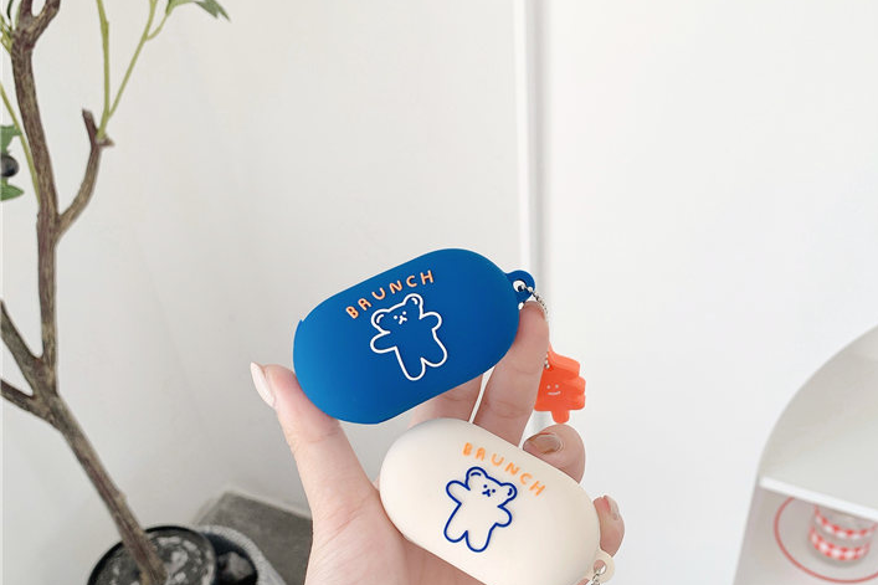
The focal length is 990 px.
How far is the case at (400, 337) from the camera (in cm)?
31.3
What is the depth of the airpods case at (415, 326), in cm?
31.3
